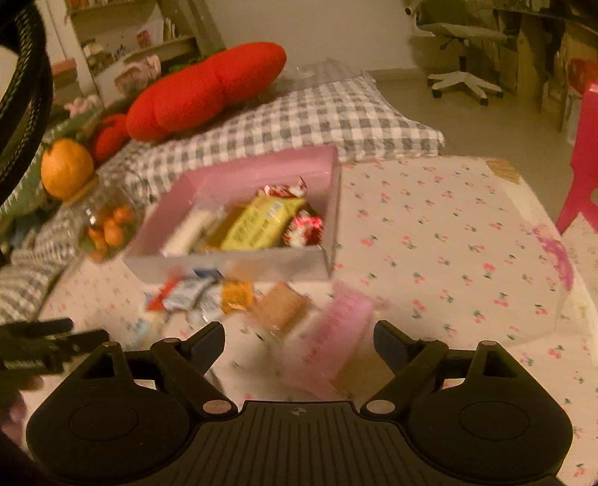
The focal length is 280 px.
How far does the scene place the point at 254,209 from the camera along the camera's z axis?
0.941ft

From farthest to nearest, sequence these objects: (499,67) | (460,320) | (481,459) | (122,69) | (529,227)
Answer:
(499,67) → (122,69) → (529,227) → (460,320) → (481,459)

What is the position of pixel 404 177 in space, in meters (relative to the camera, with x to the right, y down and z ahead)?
(0.140, -0.108, 0.343)

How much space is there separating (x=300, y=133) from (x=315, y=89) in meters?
0.175

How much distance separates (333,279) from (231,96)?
376 mm

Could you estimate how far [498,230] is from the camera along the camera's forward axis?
0.249 metres

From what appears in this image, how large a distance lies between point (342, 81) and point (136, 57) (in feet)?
3.957

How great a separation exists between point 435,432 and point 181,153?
0.507 meters

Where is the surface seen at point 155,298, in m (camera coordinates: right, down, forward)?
(-0.158, 0.044, 0.275)

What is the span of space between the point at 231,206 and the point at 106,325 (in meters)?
0.242

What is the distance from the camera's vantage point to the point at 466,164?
337mm

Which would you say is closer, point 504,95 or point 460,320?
point 460,320

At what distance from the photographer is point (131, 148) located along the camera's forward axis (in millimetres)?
630

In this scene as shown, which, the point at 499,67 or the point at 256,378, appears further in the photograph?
the point at 499,67

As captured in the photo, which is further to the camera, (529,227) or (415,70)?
(415,70)

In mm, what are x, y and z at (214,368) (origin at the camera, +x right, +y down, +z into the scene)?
(-74, 97, 223)

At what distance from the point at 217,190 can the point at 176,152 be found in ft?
0.389

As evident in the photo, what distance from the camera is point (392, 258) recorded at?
260 millimetres

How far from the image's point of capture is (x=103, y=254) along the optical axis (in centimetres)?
38.3

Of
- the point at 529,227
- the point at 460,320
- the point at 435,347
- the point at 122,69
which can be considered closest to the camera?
the point at 435,347

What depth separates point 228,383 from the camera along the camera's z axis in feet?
0.690

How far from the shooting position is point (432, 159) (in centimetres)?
35.9

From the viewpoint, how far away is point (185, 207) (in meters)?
0.418
